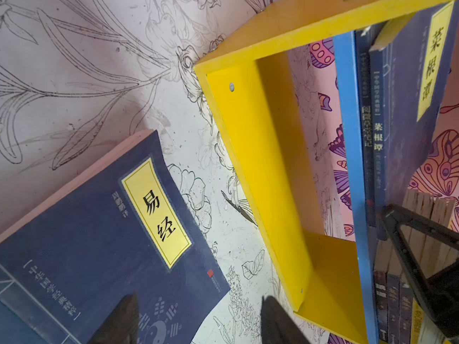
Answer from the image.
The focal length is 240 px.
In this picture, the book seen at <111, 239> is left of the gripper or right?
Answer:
left
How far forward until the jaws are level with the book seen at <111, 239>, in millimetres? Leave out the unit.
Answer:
70
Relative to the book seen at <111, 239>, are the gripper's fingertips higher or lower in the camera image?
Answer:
lower
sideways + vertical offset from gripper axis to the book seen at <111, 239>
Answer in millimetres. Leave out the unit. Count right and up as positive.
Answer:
(-59, -26)
